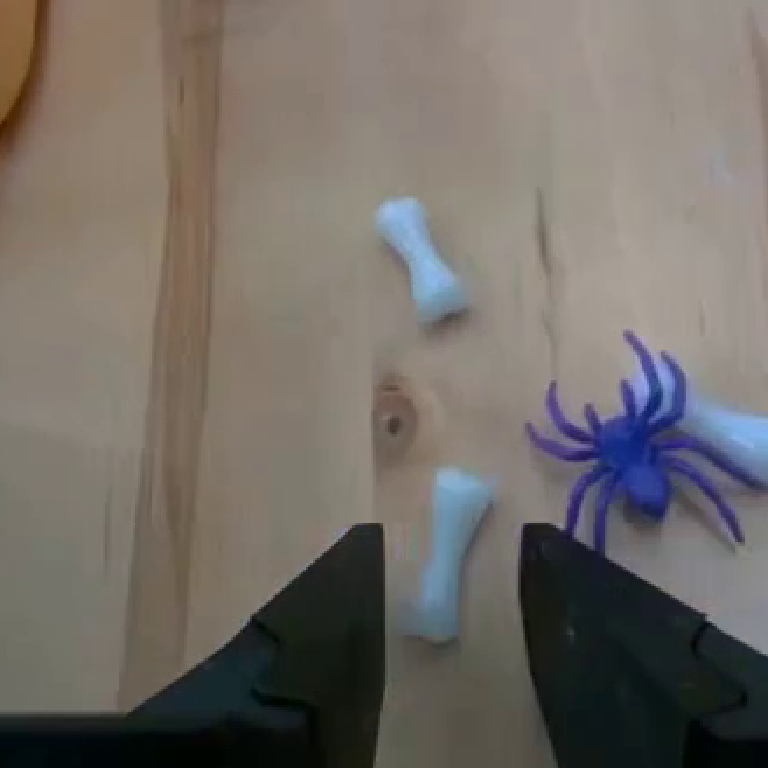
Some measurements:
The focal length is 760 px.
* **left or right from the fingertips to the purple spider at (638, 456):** right
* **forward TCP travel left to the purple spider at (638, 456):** 0.5 cm
